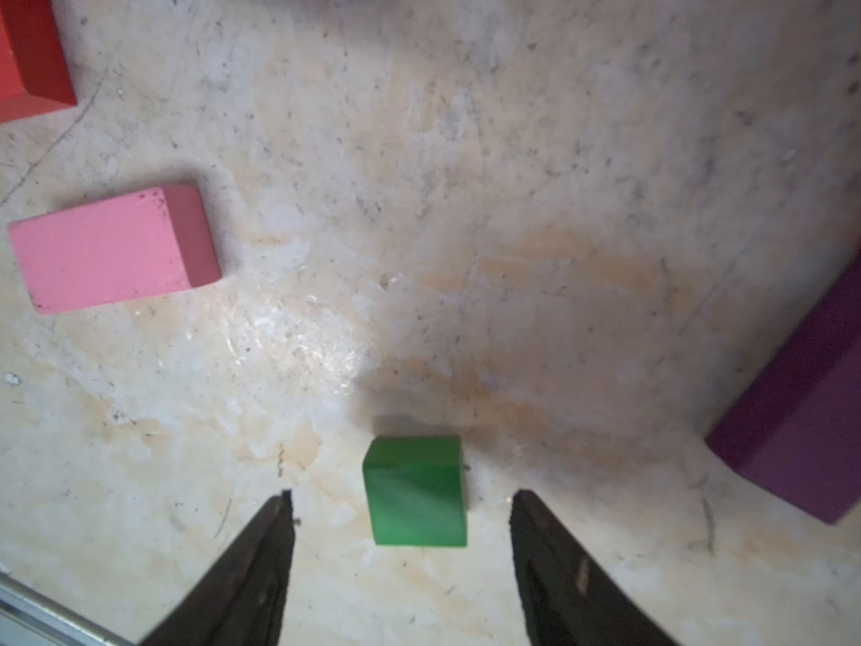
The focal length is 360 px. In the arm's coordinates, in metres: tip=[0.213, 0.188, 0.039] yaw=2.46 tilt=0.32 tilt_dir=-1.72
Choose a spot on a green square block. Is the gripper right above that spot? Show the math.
Green square block: at (410, 467)
Spot straight below the gripper: (408, 478)
Error right in the picture ≈ 0.001 m
Error up in the picture ≈ 0.003 m
Picture right, in the arm's axes = (cos(yaw), sin(yaw)) = (cos(2.46), sin(2.46)) = (-0.777, 0.630)
Picture up, in the arm's axes = (-sin(yaw), cos(yaw)) = (-0.630, -0.777)
Move = error right · picture right + error up · picture up = 0.001 · (-0.777, 0.630) + 0.003 · (-0.630, -0.777) = (-0.003, -0.002) m
Goal = tip + move = (0.213, 0.188) + (-0.003, -0.002) = (0.210, 0.186) m
Length of the move = √((-0.003)² + (-0.002)²) = 0.004 m
Lined up (within 0.02 m)? 0.004 < 0.02, so yes
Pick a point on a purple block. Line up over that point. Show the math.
Purple block: at (811, 434)
Spot straight below the gripper: (408, 478)
Error right in the picture ≈ 0.105 m
Error up in the picture ≈ 0.023 m
Picture right, in the arm's axes = (cos(yaw), sin(yaw)) = (cos(2.46), sin(2.46)) = (-0.777, 0.630)
Picture up, in the arm's axes = (-sin(yaw), cos(yaw)) = (-0.630, -0.777)
Move = error right · picture right + error up · picture up = 0.105 · (-0.777, 0.630) + 0.023 · (-0.630, -0.777) = (-0.096, 0.048) m
Goal = tip + move = (0.213, 0.188) + (-0.096, 0.048) = (0.117, 0.236) m
Length of the move = √((-0.096)² + 0.048²) = 0.107 m
Lined up already (within 0.02 m)? 0.107 ≥ 0.02, so no
